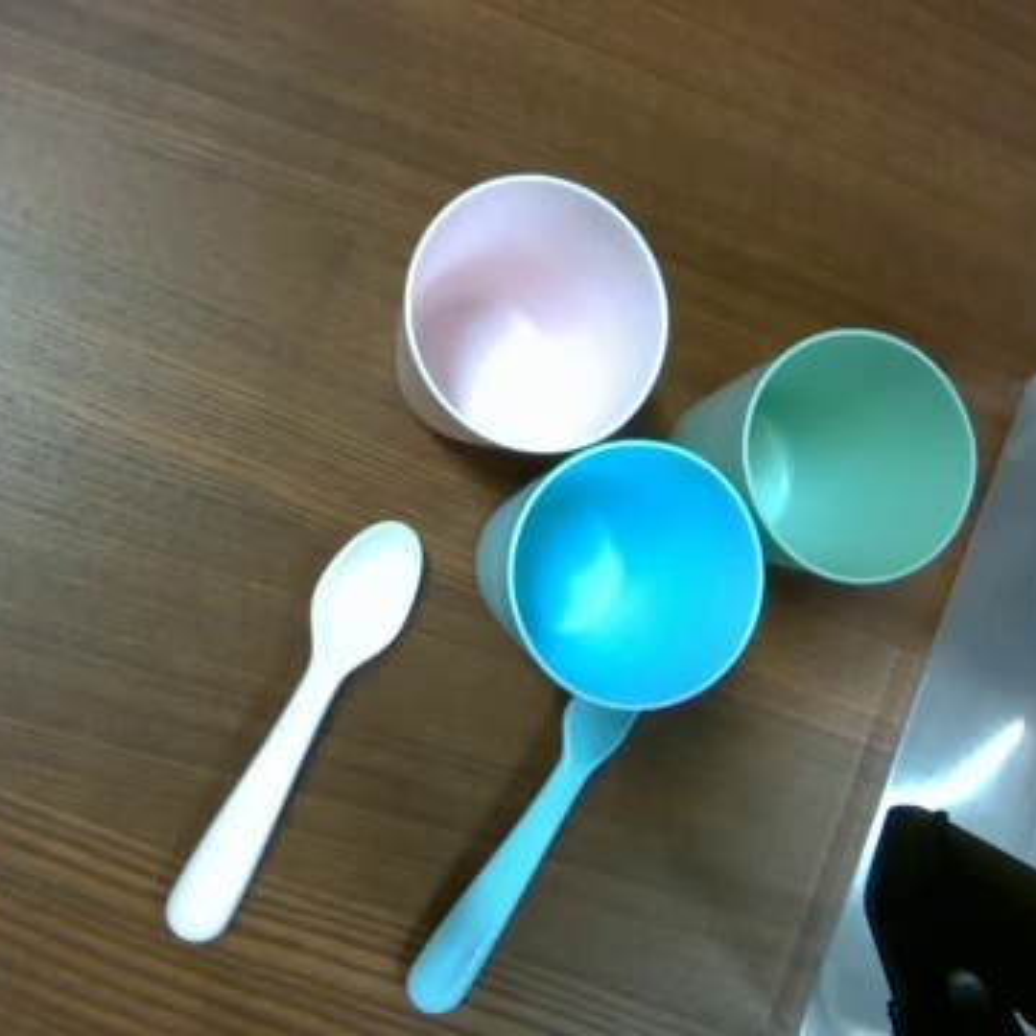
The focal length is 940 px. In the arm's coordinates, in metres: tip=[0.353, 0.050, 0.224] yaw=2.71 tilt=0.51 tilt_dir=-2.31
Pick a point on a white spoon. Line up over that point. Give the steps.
White spoon: pixel (364, 594)
Going straight down, the gripper lands at: (313, 637)
Error right in the image ≈ 0.017 m
Error up in the image ≈ 0.015 m
Image right, in the arm's axes = (cos(yaw), sin(yaw)) = (cos(2.71), sin(2.71)) = (-0.908, 0.418)
Image up, in the arm's axes = (-sin(yaw), cos(yaw)) = (-0.418, -0.908)
Move = error right × image right + error up × image up = 0.017 × (-0.908, 0.418) + 0.015 × (-0.418, -0.908) = (-0.022, -0.007) m
New position = tip + move = (0.353, 0.050) + (-0.022, -0.007) = (0.331, 0.043) m
Length of the move = √((-0.022)² + (-0.007)²) = 0.023 m
Lined up before moving (within 0.02 m)? 0.023 ≥ 0.02, so no
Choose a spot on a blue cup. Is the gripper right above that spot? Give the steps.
Blue cup: pixel (620, 556)
Going straight down, the gripper lands at: (313, 637)
Error right in the image ≈ 0.109 m
Error up in the image ≈ 0.028 m
Image right, in the arm's axes = (cos(yaw), sin(yaw)) = (cos(2.71), sin(2.71)) = (-0.908, 0.418)
Image up, in the arm's axes = (-sin(yaw), cos(yaw)) = (-0.418, -0.908)
Move = error right × image right + error up × image up = 0.109 × (-0.908, 0.418) + 0.028 × (-0.418, -0.908) = (-0.111, 0.020) m
New position = tip + move = (0.353, 0.050) + (-0.111, 0.020) = (0.242, 0.070) m
Length of the move = √((-0.111)² + 0.020²) = 0.113 m
Lined up (within 0.02 m)? 0.113 ≥ 0.02, so no
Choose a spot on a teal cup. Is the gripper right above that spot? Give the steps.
Teal cup: pixel (838, 435)
Going straight down, the gripper lands at: (313, 637)
Error right in the image ≈ 0.185 m
Error up in the image ≈ 0.072 m
Image right, in the arm's axes = (cos(yaw), sin(yaw)) = (cos(2.71), sin(2.71)) = (-0.908, 0.418)
Image up, in the arm's axes = (-sin(yaw), cos(yaw)) = (-0.418, -0.908)
Move = error right × image right + error up × image up = 0.185 × (-0.908, 0.418) + 0.072 × (-0.418, -0.908) = (-0.198, 0.012) m
New position = tip + move = (0.353, 0.050) + (-0.198, 0.012) = (0.155, 0.062) m
Length of the move = √((-0.198)² + 0.012²) = 0.198 m
Lined up (within 0.02 m)? 0.198 ≥ 0.02, so no
